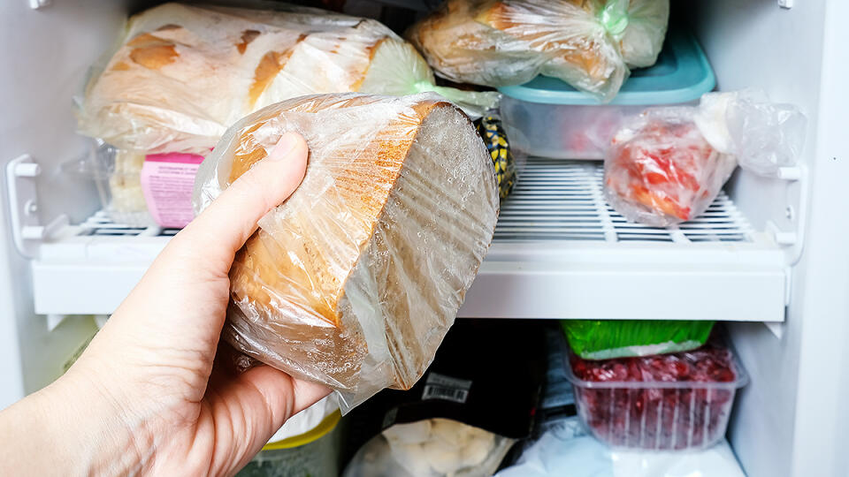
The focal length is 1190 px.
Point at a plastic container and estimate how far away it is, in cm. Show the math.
Position in the image: (592, 120)
Endpoints: (508, 136), (709, 65)
Size in pixels = √((709 − 508)² + (136 − 65)²) = 213 px
Real size ≈ 17.1 cm
Distance = focal length × real size ÷ size in pixels = 1190 × 17.1 ÷ 213 = 95.5 cm
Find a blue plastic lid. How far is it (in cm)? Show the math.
Position in the image: (641, 84)
Endpoints: (498, 89), (710, 68)
Size in pixels = √((710 − 498)² + (89 − 68)²) = 213 px
Real size ≈ 16.9 cm
Distance = focal length × real size ÷ size in pixels = 1190 × 16.9 ÷ 213 = 94.4 cm
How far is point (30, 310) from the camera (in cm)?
81.4
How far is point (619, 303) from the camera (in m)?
0.80
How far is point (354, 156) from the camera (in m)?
0.65
